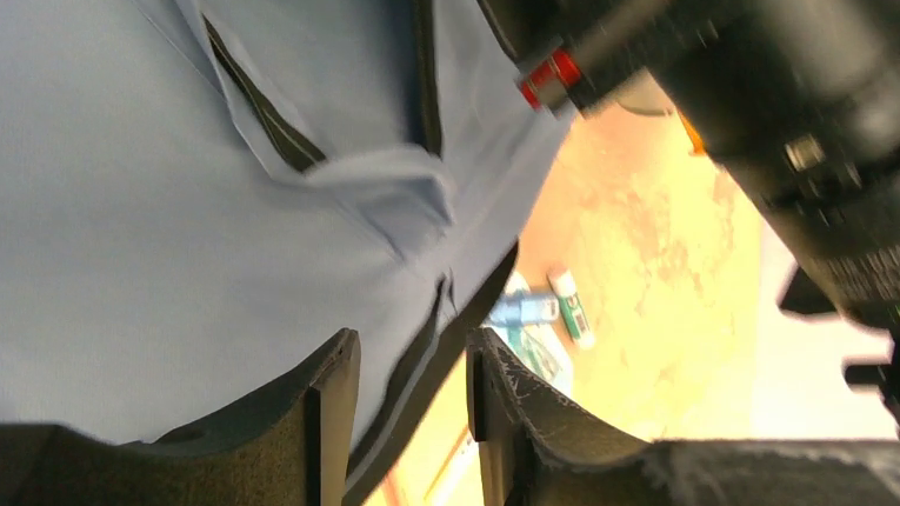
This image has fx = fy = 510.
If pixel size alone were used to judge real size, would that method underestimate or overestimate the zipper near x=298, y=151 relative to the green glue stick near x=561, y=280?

overestimate

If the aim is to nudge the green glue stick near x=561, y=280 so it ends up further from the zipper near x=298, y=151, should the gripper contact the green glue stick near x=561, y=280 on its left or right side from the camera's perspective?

left

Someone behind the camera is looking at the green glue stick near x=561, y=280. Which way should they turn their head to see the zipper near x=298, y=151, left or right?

left

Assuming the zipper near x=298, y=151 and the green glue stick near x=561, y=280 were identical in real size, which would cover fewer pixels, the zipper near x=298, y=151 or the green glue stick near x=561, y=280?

the green glue stick

